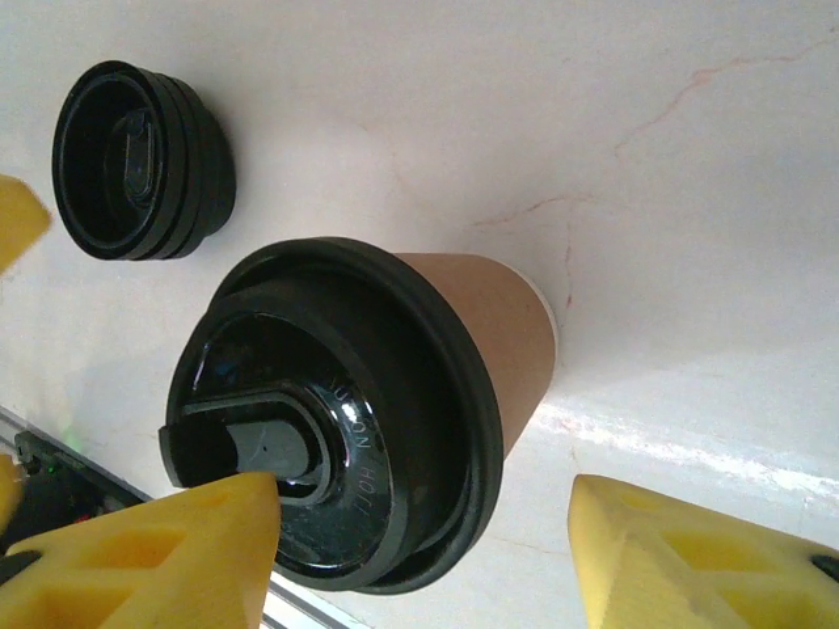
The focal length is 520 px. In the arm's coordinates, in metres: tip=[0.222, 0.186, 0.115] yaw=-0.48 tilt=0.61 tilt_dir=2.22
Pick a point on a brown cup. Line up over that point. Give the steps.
Brown cup: at (507, 320)
Spot straight below the gripper: (443, 481)
Error right in the picture ≈ -0.011 m (as if seen from straight overhead; perspective puts the point's pixel right of the landing spot)
Error up in the picture ≈ 0.020 m
Picture right, in the arm's axes = (cos(yaw), sin(yaw)) = (cos(-0.48), sin(-0.48)) = (0.887, -0.462)
Picture up, in the arm's axes = (-sin(yaw), cos(yaw)) = (0.462, 0.887)
Move = error right × picture right + error up × picture up = -0.011 × (0.887, -0.462) + 0.020 × (0.462, 0.887) = (-0.001, 0.023) m
Goal = tip + move = (0.222, 0.186) + (-0.001, 0.023) = (0.221, 0.209) m
Distance to move = √((-0.001)² + 0.023²) = 0.023 m
Lined up before moving (within 0.02 m)? 0.023 ≥ 0.02, so no
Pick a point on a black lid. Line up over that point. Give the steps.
Black lid: at (331, 374)
Spot straight below the gripper: (443, 481)
Error right in the picture ≈ -0.024 m
Error up in the picture ≈ 0.019 m
Picture right, in the arm's axes = (cos(yaw), sin(yaw)) = (cos(-0.48), sin(-0.48)) = (0.887, -0.462)
Picture up, in the arm's axes = (-sin(yaw), cos(yaw)) = (0.462, 0.887)
Move = error right × picture right + error up × picture up = -0.024 × (0.887, -0.462) + 0.019 × (0.462, 0.887) = (-0.013, 0.028) m
Goal = tip + move = (0.222, 0.186) + (-0.013, 0.028) = (0.209, 0.214) m
Distance to move = √((-0.013)² + 0.028²) = 0.031 m
Lined up before moving (within 0.02 m)? 0.031 ≥ 0.02, so no
